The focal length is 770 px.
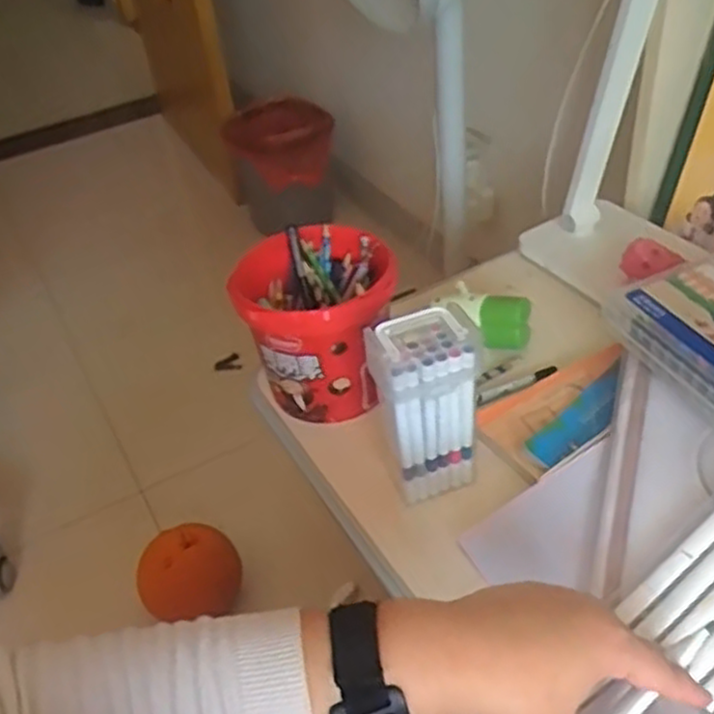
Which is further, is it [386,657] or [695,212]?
[695,212]

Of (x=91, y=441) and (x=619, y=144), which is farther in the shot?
(x=91, y=441)

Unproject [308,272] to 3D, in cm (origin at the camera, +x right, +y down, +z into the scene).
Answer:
(-4.4, -7.5, 69.4)

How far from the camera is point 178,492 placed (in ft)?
4.909

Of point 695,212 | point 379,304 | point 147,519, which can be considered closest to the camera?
point 379,304

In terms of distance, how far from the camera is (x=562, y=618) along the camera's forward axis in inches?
14.77

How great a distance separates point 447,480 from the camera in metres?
0.595

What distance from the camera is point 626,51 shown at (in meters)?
0.647

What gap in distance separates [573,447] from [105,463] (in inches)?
45.21

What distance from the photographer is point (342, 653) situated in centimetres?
35.0

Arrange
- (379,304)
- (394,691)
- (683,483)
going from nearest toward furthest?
(394,691)
(683,483)
(379,304)

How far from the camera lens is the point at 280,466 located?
1.485m

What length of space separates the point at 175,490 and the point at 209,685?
1195 millimetres

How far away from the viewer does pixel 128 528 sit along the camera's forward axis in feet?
4.815

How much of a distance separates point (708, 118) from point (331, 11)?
3.365 feet

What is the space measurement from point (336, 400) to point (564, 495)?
217 millimetres

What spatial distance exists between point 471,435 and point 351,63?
52.77 inches

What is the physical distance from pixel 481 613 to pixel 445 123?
0.838 m

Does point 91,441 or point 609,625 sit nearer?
point 609,625

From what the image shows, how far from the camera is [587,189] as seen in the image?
0.773 metres

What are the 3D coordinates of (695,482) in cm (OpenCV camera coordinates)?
(22.5, 8.4, 50.4)

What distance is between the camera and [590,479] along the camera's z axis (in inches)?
21.86

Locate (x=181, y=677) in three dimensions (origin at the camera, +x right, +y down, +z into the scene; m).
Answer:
(-0.080, 0.146, 0.344)
